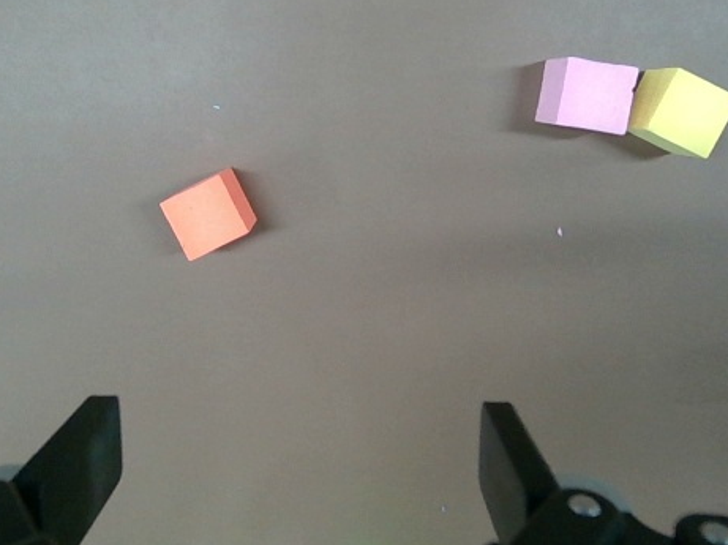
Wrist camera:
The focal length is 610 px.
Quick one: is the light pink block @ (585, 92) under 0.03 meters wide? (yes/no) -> No.
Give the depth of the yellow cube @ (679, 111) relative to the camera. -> 0.540 meters.
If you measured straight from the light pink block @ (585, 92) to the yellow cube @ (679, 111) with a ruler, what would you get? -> 0.086 meters.
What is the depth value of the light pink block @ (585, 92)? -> 0.541 meters.
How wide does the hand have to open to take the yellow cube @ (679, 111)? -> 0.081 meters.
